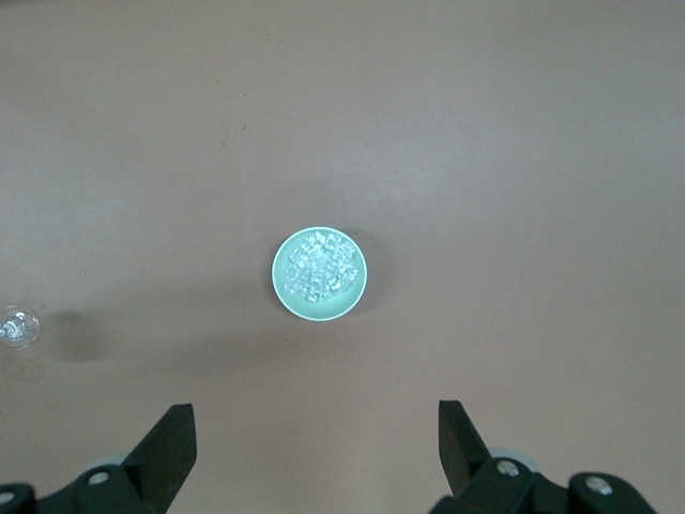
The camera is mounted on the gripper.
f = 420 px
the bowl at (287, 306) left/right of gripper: Left
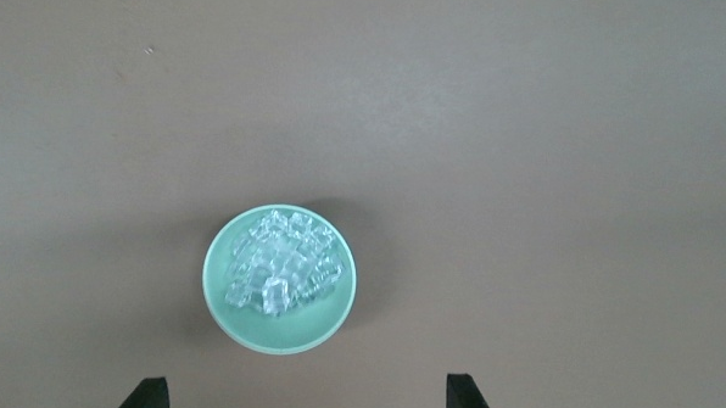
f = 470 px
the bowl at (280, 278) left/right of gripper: Left
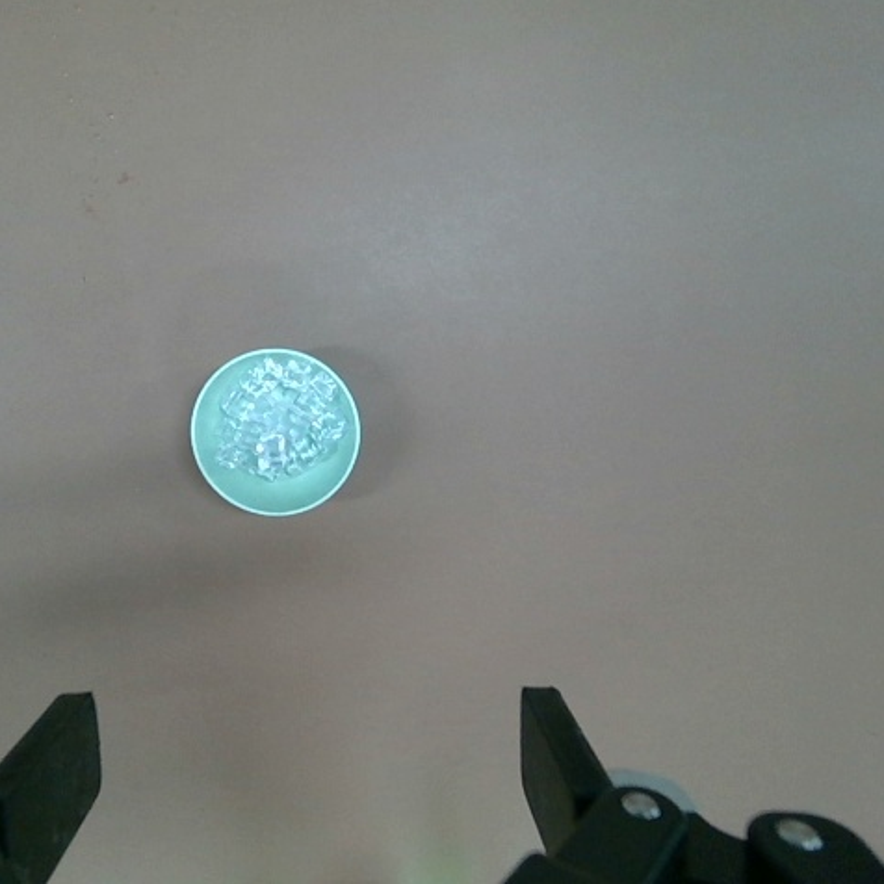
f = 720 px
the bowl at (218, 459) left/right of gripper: Left
